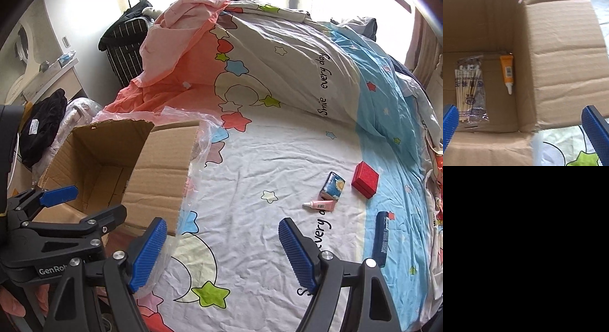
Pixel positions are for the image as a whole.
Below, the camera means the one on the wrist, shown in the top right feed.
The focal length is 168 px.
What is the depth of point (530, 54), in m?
0.159
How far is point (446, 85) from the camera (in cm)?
29.0
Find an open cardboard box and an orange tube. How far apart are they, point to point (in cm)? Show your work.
Open cardboard box: pixel (567, 48), depth ≈ 15.6 cm
Orange tube: pixel (507, 73), depth ≈ 29.6 cm
Gap across the image ≈ 7.5 cm
Depth gap = 29.6 − 15.6 = 14.0 cm
Distance = √(gap across the image² + depth gap²) = √(7.5² + 14.0²) = 15.9 cm
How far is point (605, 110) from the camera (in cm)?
13.5
